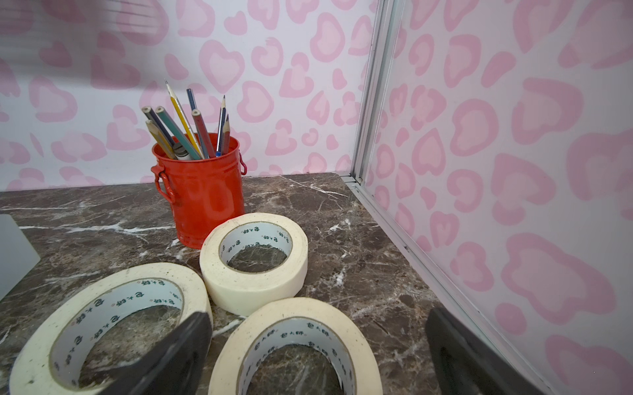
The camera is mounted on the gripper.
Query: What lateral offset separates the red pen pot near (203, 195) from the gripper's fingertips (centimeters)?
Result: Left 12.7 cm
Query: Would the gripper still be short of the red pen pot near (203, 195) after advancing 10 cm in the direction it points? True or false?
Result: True
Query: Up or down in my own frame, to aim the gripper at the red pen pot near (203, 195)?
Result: Down
